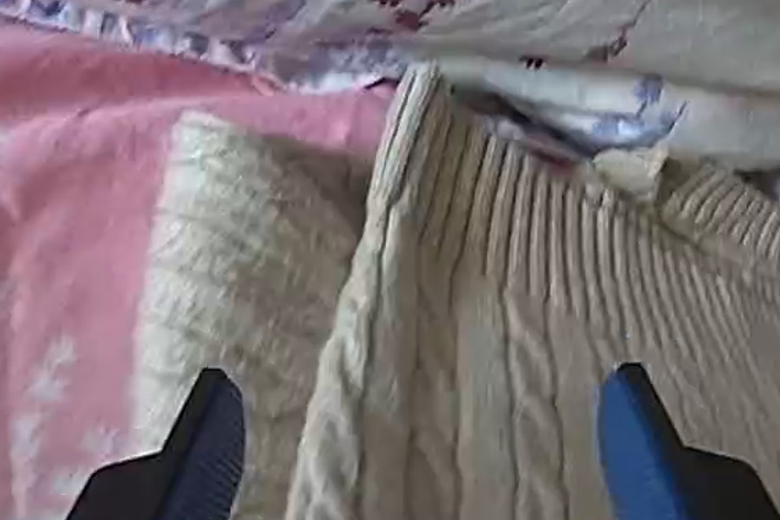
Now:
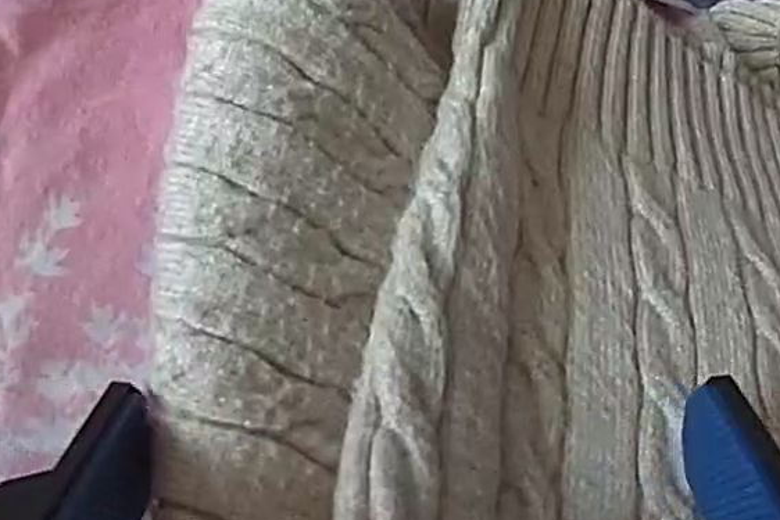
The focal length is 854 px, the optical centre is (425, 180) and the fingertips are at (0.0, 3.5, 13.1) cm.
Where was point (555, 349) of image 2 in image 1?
[448, 443]
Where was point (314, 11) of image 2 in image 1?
[251, 195]
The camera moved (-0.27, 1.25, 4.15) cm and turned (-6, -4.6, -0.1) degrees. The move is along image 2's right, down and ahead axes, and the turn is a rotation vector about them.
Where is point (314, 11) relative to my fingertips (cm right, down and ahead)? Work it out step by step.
Same point in image 1: (251, 195)
Lens distortion: small
Corrected for the turn = (251, 195) rotated by (6, 4.6, 0.1) degrees = (321, 105)
Disparity in y = 105 - 11 = 94 px
Pixels from centre = 105 - 180 = -75 px
Depth = (focal length * move down - pixels from centre * move ahead) / disparity = (854 * 1.25 - (-75) * 4.15) / 94 = (1067.5 - (-311.25)) / 94 = 1378.75 / 94 = 14.7 cm
Right of the camera = (x - centre x) * depth / focal length = (314 - 425) * 14.7 / 854 = -1.9 cm
Down from the camera = (y - centre y) * depth / focal length = (11 - 180) * 14.7 / 854 = -2.9 cm
From the fingertips = (right, down, depth) - fingertips = (-1.9, -2.9, 14.7) - (0.0, 3.5, 13.1) = (-1.9, -6.4, 1.6) cm
If I closed now, would that point be between the fingertips? no
